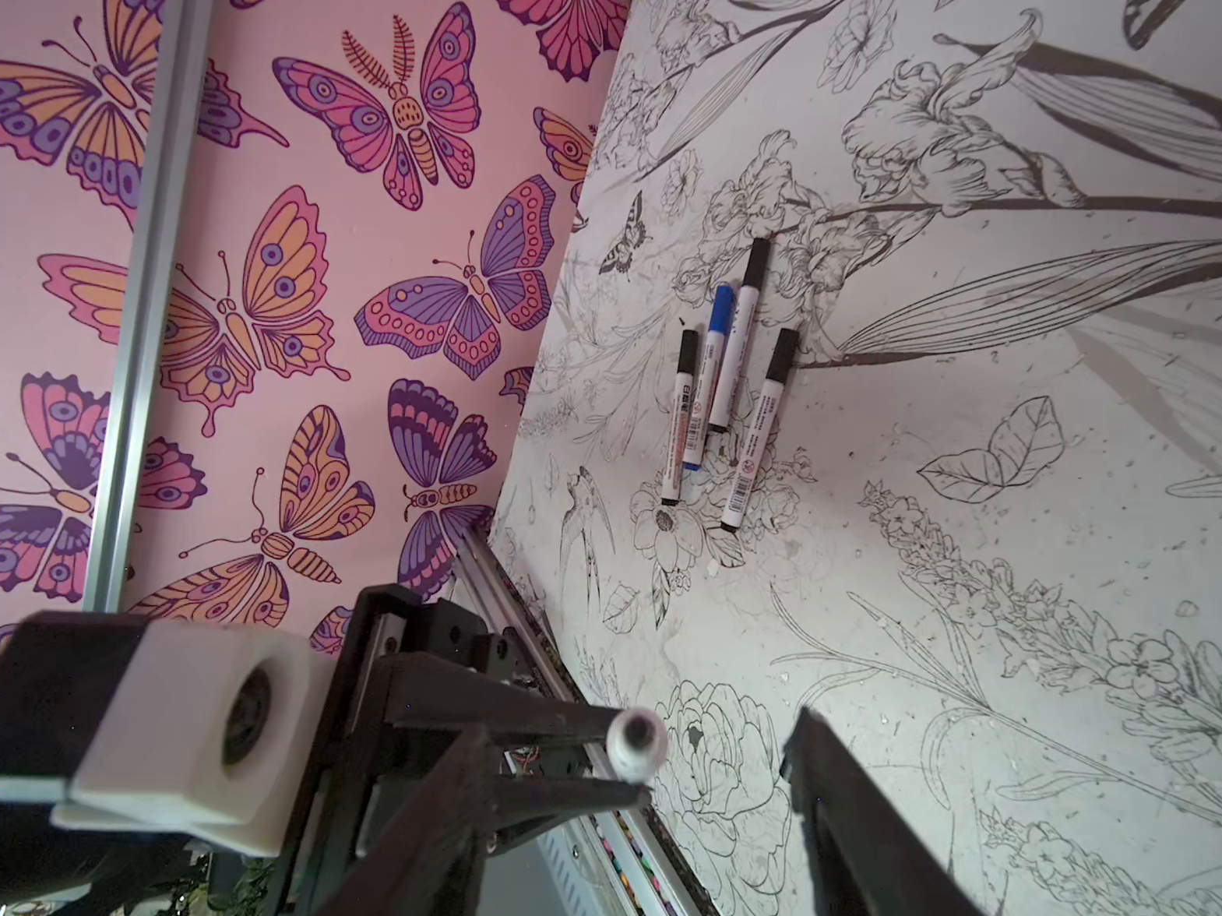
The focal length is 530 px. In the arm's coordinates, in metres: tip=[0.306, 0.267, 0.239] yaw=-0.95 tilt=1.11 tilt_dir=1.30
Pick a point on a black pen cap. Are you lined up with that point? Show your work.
Black pen cap: at (688, 336)
Spot straight below the gripper: (1042, 681)
Error right in the picture ≈ -0.193 m
Error up in the picture ≈ 0.239 m
Picture right, in the arm's axes = (cos(yaw), sin(yaw)) = (cos(-0.95), sin(-0.95)) = (0.582, -0.813)
Picture up, in the arm's axes = (-sin(yaw), cos(yaw)) = (0.813, 0.582)
Move = error right × picture right + error up × picture up = -0.193 × (0.582, -0.813) + 0.239 × (0.813, 0.582) = (0.082, 0.296) m
New position = tip + move = (0.306, 0.267) + (0.082, 0.296) = (0.388, 0.563) m
Length of the move = √(0.082² + 0.296²) = 0.307 m
Lined up (within 0.02 m)? 0.307 ≥ 0.02, so no
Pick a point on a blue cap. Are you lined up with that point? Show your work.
Blue cap: at (724, 303)
Spot straight below the gripper: (1042, 681)
Error right in the picture ≈ -0.152 m
Error up in the picture ≈ 0.248 m
Picture right, in the arm's axes = (cos(yaw), sin(yaw)) = (cos(-0.95), sin(-0.95)) = (0.582, -0.813)
Picture up, in the arm's axes = (-sin(yaw), cos(yaw)) = (0.813, 0.582)
Move = error right × picture right + error up × picture up = -0.152 × (0.582, -0.813) + 0.248 × (0.813, 0.582) = (0.113, 0.268) m
New position = tip + move = (0.306, 0.267) + (0.113, 0.268) = (0.419, 0.535) m
Length of the move = √(0.113² + 0.268²) = 0.291 m
Lined up (within 0.02 m)? 0.291 ≥ 0.02, so no
